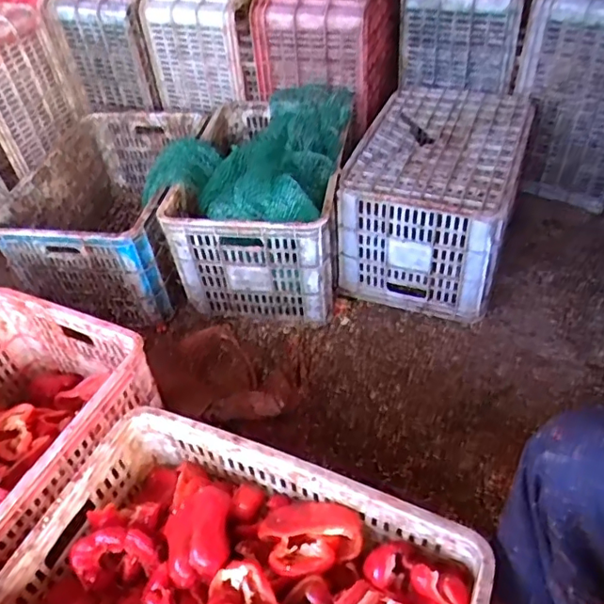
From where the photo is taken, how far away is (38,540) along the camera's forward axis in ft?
2.152

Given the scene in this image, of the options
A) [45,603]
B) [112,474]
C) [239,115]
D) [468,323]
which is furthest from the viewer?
[239,115]

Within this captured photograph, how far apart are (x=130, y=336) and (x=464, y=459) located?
637mm

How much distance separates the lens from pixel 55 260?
119.3 cm

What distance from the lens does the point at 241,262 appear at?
1.156m

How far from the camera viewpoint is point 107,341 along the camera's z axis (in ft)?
3.036

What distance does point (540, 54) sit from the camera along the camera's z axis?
1316mm

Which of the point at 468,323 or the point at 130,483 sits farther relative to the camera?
the point at 468,323

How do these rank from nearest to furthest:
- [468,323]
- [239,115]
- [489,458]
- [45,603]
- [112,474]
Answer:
[45,603], [112,474], [489,458], [468,323], [239,115]

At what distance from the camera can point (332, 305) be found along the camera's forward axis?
4.073 feet

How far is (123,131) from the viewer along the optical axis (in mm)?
1540

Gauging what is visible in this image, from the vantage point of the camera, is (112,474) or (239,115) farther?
(239,115)

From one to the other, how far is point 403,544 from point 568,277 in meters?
0.889

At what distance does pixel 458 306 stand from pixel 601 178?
1.805 ft

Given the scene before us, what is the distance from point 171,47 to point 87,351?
0.939 meters

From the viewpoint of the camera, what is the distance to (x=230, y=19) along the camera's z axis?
4.561 ft

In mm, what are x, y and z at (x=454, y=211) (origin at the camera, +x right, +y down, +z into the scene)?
(295, -175, 1066)

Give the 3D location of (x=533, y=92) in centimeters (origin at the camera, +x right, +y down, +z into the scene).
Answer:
(57.4, -51.8, 136.7)

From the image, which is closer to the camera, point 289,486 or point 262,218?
point 289,486

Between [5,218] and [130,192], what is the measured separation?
0.486 m

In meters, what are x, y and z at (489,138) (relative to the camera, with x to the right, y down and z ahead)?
(0.406, -0.353, 1.196)

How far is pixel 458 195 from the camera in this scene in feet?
3.599

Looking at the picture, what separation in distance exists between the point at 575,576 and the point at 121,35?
158.4cm
